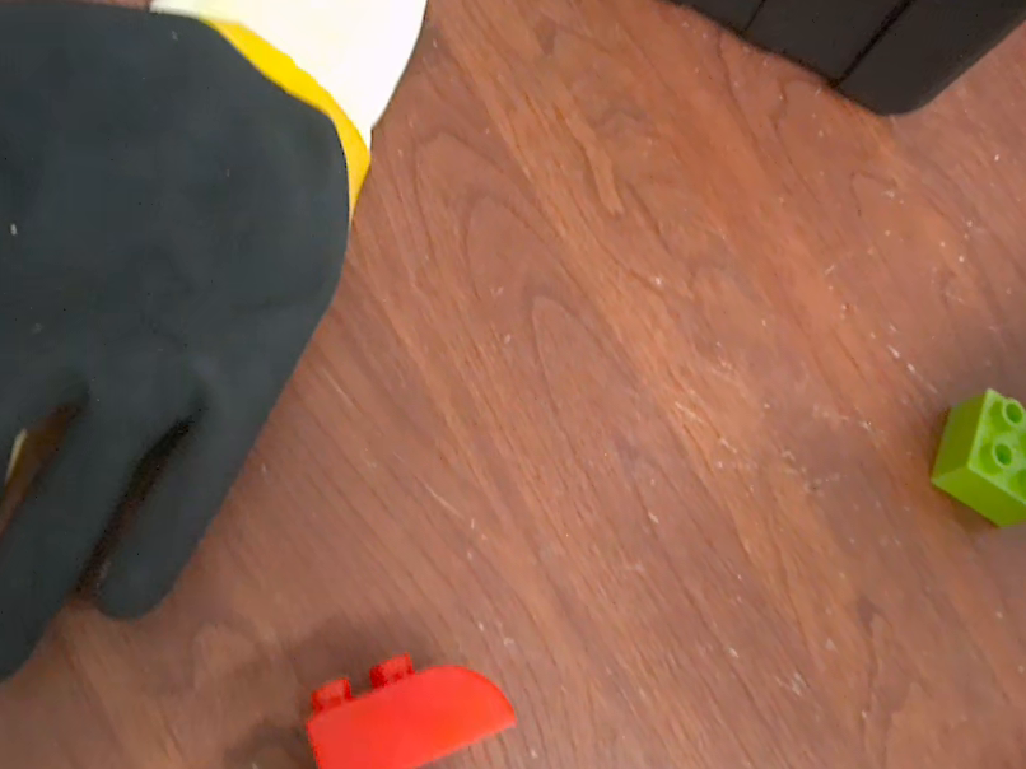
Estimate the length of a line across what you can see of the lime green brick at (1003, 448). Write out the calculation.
Real size ≈ 3.7 cm
Edge pixels: (976, 509), (1022, 407)
Size in pixels = sqrt((1022 - 976)^2 + (509 - 407)^2) = 112 px
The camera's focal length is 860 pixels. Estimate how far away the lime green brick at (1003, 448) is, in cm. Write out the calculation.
Depth = focal length * real size / size in pixels = 860 * 3.7 / 112 = 28.4 cm
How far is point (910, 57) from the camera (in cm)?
31.8
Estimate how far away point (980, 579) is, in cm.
30.0
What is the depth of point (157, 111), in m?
0.24
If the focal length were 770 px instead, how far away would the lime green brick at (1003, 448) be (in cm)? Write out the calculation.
Depth = focal length * real size / size in pixels = 770 * 3.7 / 112 = 25.4 cm
